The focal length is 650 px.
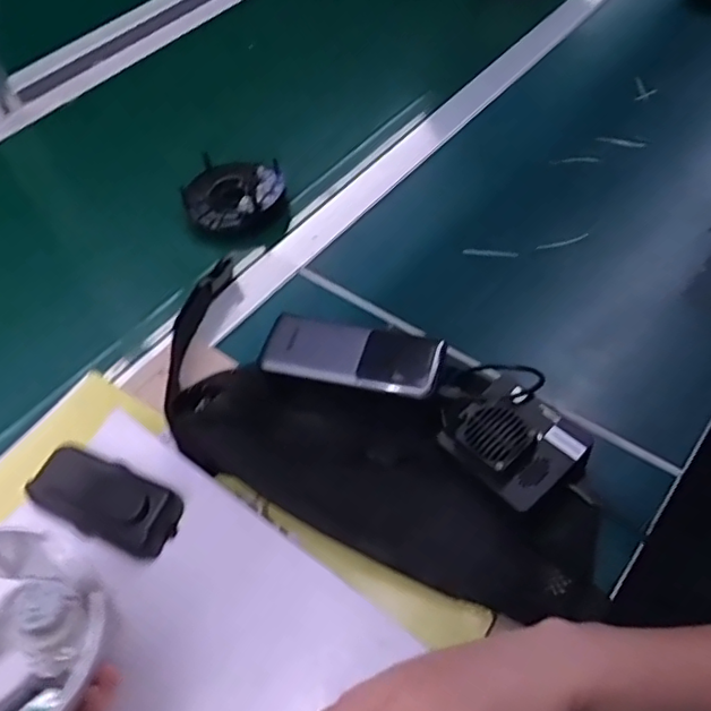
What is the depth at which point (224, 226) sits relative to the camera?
624mm

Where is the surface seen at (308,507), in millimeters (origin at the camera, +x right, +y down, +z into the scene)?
(-30, 98, 421)

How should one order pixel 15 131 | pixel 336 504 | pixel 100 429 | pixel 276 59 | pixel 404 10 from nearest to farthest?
pixel 336 504
pixel 100 429
pixel 15 131
pixel 404 10
pixel 276 59

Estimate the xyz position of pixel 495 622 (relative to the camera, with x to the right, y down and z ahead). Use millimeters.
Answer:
(82, 157, 386)

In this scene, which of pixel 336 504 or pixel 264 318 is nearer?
pixel 336 504

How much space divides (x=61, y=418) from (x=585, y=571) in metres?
0.39

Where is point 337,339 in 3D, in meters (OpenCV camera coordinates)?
(-0.012, -0.012, 0.465)

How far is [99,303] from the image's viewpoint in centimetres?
94.8

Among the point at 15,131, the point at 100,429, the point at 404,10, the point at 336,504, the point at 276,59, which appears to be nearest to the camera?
the point at 336,504

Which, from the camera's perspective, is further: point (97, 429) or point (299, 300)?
point (299, 300)

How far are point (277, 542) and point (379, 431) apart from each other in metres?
0.10

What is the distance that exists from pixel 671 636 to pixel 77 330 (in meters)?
0.79

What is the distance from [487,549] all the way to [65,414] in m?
0.33

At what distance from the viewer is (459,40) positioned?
105.0 cm

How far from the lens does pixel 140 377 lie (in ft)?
1.69

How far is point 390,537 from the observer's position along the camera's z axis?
0.40 m

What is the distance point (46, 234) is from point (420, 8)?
2.160 feet

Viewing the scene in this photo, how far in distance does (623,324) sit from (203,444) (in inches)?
30.57

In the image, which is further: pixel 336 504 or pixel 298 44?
pixel 298 44

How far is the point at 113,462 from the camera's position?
46.5cm

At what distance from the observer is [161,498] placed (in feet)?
1.43

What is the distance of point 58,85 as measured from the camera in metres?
0.84

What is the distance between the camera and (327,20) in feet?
3.59
